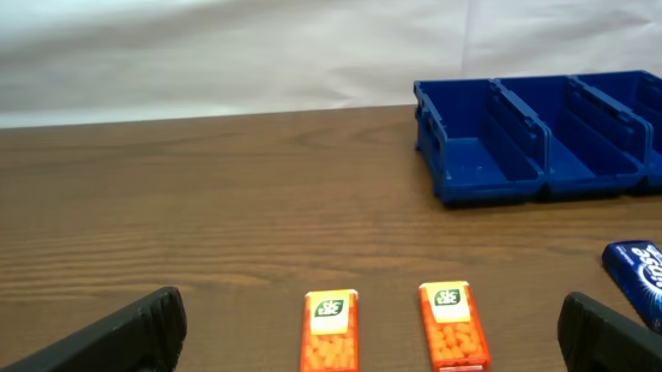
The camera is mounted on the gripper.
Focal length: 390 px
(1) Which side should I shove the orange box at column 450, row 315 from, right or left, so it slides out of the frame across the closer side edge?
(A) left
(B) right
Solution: A
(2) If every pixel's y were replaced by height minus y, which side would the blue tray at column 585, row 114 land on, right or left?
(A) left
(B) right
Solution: B
